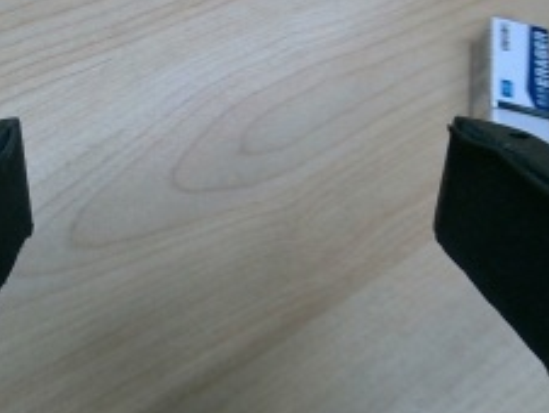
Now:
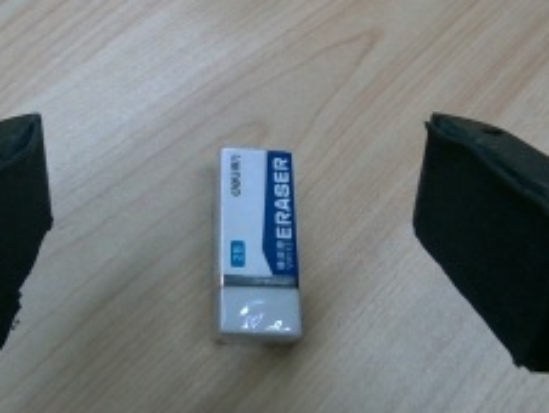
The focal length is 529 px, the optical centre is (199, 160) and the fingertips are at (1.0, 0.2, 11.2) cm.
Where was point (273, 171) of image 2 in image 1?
[534, 40]
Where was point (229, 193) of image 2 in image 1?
[501, 48]
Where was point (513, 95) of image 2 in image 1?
out of view
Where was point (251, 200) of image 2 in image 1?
[519, 56]
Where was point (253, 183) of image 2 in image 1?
[520, 44]
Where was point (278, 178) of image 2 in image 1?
[539, 46]
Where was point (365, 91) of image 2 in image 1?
out of view
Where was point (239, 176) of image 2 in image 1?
[508, 38]
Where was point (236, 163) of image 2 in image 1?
[506, 30]
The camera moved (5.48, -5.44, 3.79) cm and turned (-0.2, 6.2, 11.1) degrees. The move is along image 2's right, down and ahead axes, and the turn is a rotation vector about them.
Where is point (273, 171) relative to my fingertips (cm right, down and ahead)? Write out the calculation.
Match in image 1: (534, 40)
Lens distortion: small
With the camera's turn undone = (534, 40) rotated by (0.2, -6.2, -11.1) degrees = (432, -9)
Parallax in y = -9 - 171 = -180 px
Pixels from centre = -9 - 160 = -169 px
Depth = (focal length * move down - pixels from centre * move ahead) / parallax = (529 * (-5.44) - (-169) * 3.79) / (-180) = (-2877.76 - (-640.51)) / (-180) = -2237.25 / (-180) = 12.4 cm
Right of the camera = (x - centre x) * depth / focal length = (273 - 199) * 12.4 / 529 = 1.7 cm
Down from the camera = (y - centre y) * depth / focal length = (171 - 160) * 12.4 / 529 = 0.3 cm
Offset = (right, down, depth) - fingertips = (1.7, 0.3, 12.4) - (1.0, 0.2, 11.2) = (0.7, 0.1, 1.2) cm
Is that point where the fingertips would close? maybe
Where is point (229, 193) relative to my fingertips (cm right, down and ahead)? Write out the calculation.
Match in image 1: (501, 48)
Lens distortion: small
With the camera's turn undone = (501, 48) rotated by (0.2, -6.2, -11.1) degrees = (404, 4)
Parallax in y = 4 - 193 = -189 px
Pixels from centre = 4 - 160 = -156 px
Depth = (focal length * move down - pixels from centre * move ahead) / parallax = (529 * (-5.44) - (-156) * 3.79) / (-189) = (-2877.76 - (-591.24)) / (-189) = -2286.52 / (-189) = 12.1 cm
Right of the camera = (x - centre x) * depth / focal length = (229 - 199) * 12.1 / 529 = 0.7 cm
Down from the camera = (y - centre y) * depth / focal length = (193 - 160) * 12.1 / 529 = 0.8 cm
Offset = (right, down, depth) - fingertips = (0.7, 0.8, 12.1) - (1.0, 0.2, 11.2) = (-0.3, 0.6, 0.9) cm
Is that point where the fingertips would close? maybe
